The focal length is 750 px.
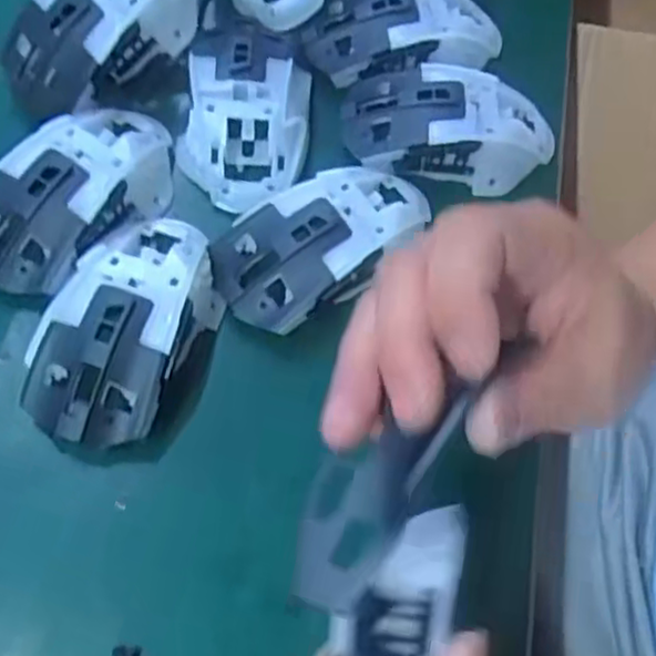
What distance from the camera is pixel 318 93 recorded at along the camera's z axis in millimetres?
423

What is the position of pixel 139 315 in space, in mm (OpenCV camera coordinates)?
(-80, -5, 323)

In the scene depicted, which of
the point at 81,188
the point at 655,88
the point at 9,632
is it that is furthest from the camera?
the point at 655,88

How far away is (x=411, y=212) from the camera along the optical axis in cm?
37.1

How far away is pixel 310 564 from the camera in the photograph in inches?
8.66

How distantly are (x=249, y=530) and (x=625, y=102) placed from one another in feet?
1.328

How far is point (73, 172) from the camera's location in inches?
13.85

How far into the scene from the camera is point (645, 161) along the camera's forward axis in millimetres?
559

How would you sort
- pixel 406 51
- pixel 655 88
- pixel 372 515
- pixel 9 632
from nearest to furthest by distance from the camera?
pixel 372 515
pixel 9 632
pixel 406 51
pixel 655 88

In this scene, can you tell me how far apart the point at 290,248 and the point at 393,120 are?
0.098m

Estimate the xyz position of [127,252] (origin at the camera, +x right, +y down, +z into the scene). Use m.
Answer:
(-0.090, -0.034, 0.341)

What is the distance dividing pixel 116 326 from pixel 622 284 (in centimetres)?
20.1

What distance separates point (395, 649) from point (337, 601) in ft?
0.121

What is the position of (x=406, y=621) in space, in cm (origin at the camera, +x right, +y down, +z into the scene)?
(2.5, 9.5, 24.4)

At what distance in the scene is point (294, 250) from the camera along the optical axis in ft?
1.129

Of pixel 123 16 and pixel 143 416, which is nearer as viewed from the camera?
pixel 143 416

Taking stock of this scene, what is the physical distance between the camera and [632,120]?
0.539 meters

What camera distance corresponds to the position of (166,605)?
305mm

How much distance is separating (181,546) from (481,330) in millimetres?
177

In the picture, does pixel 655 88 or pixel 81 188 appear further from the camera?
pixel 655 88

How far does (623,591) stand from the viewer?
38.6 cm

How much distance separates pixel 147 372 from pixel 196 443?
1.60 inches

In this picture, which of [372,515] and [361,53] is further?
[361,53]
